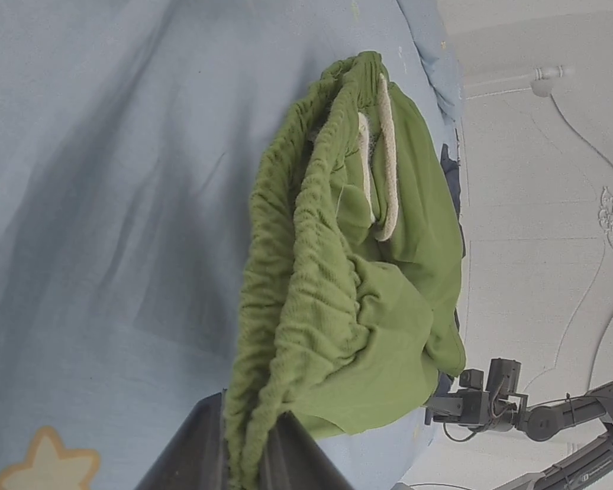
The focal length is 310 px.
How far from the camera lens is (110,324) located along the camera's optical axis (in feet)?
0.26

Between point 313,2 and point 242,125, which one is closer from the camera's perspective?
point 242,125

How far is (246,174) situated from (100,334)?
0.09 meters

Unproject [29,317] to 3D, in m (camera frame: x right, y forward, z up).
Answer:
(-0.071, 0.059, -0.020)

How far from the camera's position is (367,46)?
311 mm

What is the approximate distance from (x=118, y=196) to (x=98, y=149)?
0.64 inches

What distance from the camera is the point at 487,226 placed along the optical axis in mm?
1038

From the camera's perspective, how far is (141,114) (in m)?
0.09

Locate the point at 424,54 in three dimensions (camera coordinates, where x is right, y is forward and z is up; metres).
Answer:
(0.310, 0.682, 0.465)

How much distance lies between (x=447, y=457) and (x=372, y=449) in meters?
0.75

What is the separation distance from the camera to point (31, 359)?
0.192 feet

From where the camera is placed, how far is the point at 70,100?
0.07 m

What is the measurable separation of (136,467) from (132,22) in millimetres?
162

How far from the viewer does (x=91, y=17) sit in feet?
0.23

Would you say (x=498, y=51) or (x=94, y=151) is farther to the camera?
(x=498, y=51)

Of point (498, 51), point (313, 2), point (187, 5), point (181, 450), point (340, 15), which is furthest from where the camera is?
point (498, 51)

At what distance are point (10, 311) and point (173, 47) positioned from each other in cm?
10.8

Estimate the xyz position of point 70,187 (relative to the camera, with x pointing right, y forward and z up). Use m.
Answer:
(-0.066, 0.070, 0.017)

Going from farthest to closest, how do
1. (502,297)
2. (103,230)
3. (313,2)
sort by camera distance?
(502,297) → (313,2) → (103,230)

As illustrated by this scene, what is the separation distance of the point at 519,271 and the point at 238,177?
1.09 meters

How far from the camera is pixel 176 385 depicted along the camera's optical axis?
0.10m

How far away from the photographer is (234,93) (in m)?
0.13

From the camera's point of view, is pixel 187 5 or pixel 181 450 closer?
pixel 181 450
